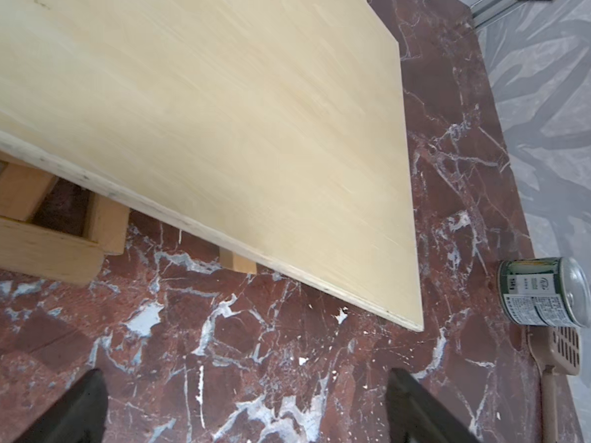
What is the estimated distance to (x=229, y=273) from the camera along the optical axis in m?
0.226

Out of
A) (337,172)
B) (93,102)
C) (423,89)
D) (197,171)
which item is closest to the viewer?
(93,102)

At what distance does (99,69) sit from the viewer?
0.405 feet

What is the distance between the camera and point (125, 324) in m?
0.180

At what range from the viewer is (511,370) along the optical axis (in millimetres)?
443

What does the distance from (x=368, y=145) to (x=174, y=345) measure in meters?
0.201

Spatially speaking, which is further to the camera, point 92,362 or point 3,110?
point 92,362

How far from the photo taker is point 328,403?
0.263 metres

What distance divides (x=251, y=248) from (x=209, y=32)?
11.3cm

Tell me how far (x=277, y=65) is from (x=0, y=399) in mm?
225

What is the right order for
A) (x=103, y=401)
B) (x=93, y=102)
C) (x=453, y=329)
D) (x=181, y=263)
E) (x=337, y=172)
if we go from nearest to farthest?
(x=103, y=401) → (x=93, y=102) → (x=181, y=263) → (x=337, y=172) → (x=453, y=329)

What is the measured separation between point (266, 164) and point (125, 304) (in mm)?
109

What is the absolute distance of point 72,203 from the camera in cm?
17.1

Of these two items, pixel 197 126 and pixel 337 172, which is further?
pixel 337 172

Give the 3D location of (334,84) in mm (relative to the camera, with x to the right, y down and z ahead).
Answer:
(29, -102, 264)

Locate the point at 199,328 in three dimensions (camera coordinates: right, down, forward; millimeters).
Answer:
(-61, 62, 207)

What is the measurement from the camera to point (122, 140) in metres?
0.126

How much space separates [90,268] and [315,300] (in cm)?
17.2

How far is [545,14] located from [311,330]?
63.8 cm

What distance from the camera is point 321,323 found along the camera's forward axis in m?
0.271

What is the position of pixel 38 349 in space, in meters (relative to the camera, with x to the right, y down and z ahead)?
(-0.128, 0.060, 0.153)

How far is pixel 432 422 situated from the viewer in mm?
80

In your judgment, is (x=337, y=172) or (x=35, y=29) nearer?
(x=35, y=29)
